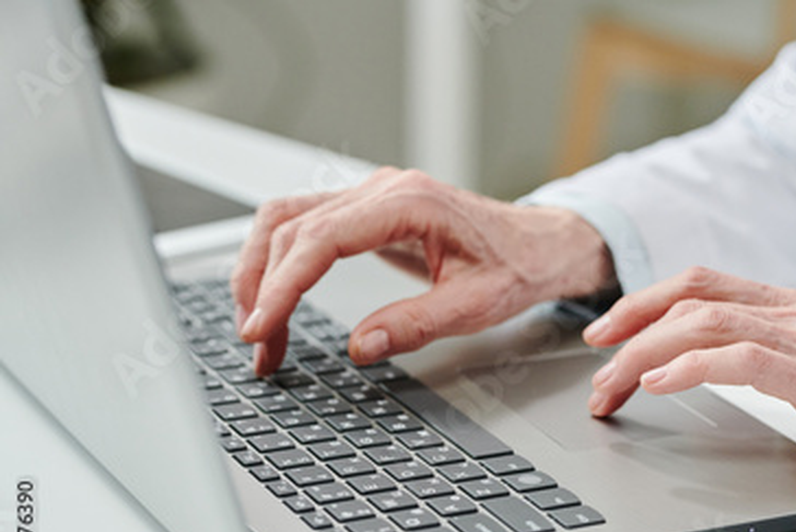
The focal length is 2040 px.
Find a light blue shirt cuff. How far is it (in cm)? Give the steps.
Position in the image: (609, 230)
Opposite edges: (536, 191), (652, 274)
Apparent size = √((652 - 536)² + (274 - 191)²) = 143 px
Physical size ≈ 7.6 cm
Depth = focal length · physical size / apparent size = 2040 · 7.6 / 143 = 108.4 cm
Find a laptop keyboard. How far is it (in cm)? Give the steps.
Position in the image: (366, 443)
Opposite edges: (186, 338), (602, 522)
Apparent size = √((602 - 186)² + (522 - 338)²) = 455 px
Physical size ≈ 18.7 cm
Depth = focal length · physical size / apparent size = 2040 · 18.7 / 455 = 83.8 cm
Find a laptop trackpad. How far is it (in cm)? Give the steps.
Position in the image: (569, 403)
Opposite edges: (464, 375), (744, 421)
Apparent size = √((744 - 464)² + (421 - 375)²) = 284 px
Physical size ≈ 12.5 cm
Depth = focal length · physical size / apparent size = 2040 · 12.5 / 284 = 89.8 cm
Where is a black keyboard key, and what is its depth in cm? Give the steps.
Position in the image: (447, 419)
Opposite edges: (390, 382), (506, 454)
Apparent size = √((506 - 390)² + (454 - 382)²) = 137 px
Physical size ≈ 5.9 cm
Depth = focal length · physical size / apparent size = 2040 · 5.9 / 137 = 87.9 cm
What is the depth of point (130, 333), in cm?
72.2
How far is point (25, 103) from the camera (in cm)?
73.1
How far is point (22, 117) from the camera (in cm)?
73.6
